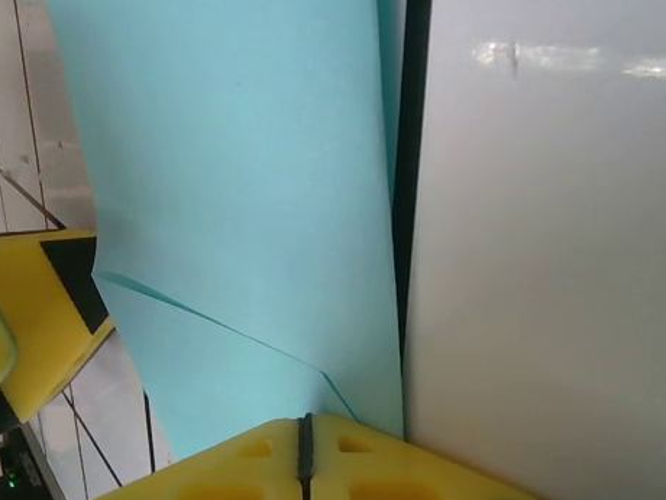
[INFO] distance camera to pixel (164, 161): 120 mm
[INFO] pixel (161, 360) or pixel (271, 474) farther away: Pixel (161, 360)
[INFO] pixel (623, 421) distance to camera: 59 mm
